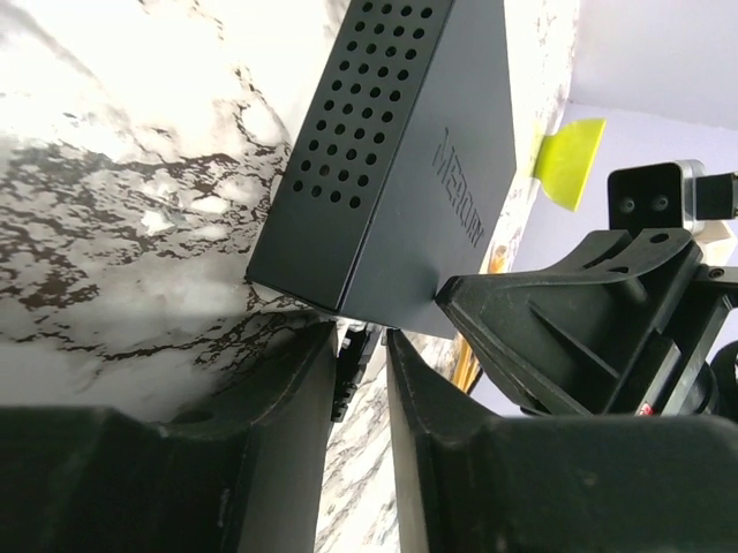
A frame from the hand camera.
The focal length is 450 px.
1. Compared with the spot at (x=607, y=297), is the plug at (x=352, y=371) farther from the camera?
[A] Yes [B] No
B
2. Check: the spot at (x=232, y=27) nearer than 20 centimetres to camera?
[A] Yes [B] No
A
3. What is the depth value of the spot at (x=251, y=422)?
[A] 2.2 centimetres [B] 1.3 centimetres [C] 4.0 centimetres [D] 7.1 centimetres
D
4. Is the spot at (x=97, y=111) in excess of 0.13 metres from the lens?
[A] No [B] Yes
A
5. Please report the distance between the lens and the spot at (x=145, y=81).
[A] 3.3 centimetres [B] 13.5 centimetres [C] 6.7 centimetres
C
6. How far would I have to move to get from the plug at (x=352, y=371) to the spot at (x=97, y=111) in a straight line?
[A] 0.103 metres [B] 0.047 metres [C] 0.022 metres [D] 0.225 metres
A
